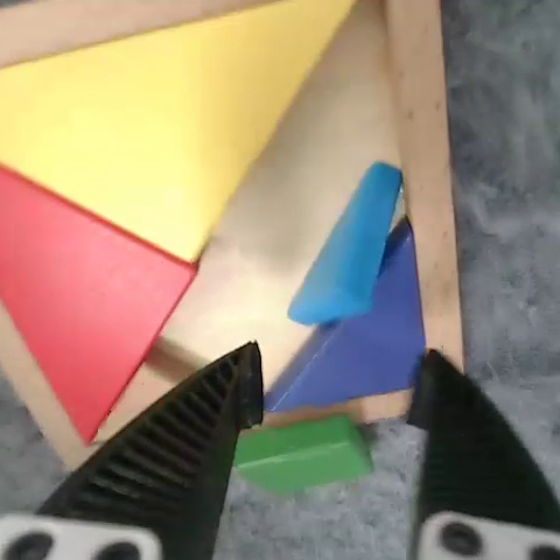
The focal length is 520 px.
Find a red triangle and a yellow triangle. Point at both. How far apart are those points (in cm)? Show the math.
Red triangle: at (88, 292), depth ≈ 14.4 cm
Yellow triangle: at (145, 127), depth ≈ 12.7 cm
Gap in the image plane ≈ 4.5 cm
Depth gap = 14.4 - 12.7 = 1.7 cm
Straight-line distance = √(gap in the image plane² + depth gap²) = √(4.5² + 1.7²) = 4.8 cm
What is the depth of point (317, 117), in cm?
12.7
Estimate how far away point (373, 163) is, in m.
0.133
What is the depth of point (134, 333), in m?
0.150
